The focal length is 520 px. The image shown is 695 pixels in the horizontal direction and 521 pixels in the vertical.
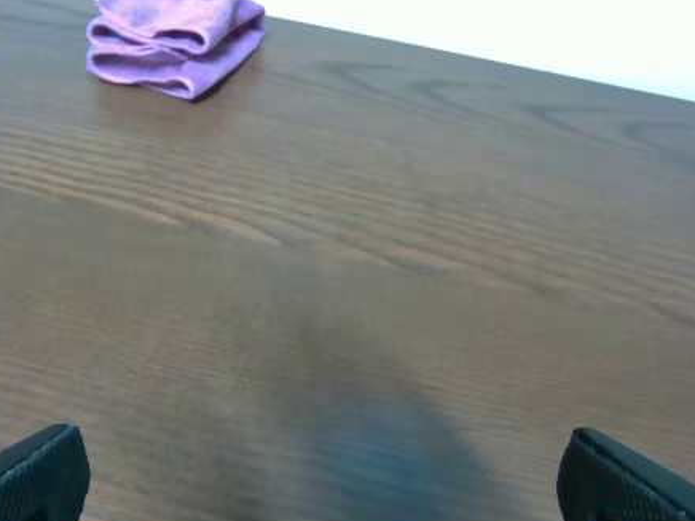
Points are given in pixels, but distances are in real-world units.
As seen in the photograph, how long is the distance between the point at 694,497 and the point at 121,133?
39.1cm

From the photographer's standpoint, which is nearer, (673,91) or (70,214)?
(70,214)

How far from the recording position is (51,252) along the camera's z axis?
28.4cm

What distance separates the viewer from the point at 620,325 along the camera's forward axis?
325mm

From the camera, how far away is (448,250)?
1.134ft

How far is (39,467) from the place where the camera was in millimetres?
77

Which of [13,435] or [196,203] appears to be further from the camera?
[196,203]

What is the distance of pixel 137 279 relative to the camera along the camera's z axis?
0.925ft

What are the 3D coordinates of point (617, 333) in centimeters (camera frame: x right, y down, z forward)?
(16.3, 4.5, 32.0)

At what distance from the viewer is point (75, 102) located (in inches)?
15.37

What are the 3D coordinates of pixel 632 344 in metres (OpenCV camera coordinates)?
(0.169, 0.051, 0.316)

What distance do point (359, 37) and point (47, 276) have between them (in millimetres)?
425

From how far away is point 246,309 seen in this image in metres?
0.282

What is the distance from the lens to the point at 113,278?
280mm

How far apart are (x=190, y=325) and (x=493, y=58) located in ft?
1.580

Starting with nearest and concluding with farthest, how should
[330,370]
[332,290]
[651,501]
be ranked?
[651,501]
[330,370]
[332,290]

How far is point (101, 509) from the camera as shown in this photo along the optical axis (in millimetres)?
199

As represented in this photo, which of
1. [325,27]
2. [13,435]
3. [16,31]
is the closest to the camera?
[13,435]

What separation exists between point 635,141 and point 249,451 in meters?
0.464

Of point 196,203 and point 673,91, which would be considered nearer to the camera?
point 196,203

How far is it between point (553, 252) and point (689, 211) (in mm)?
156

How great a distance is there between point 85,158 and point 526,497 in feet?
1.097

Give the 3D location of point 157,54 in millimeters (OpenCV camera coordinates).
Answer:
(-150, -162, 401)
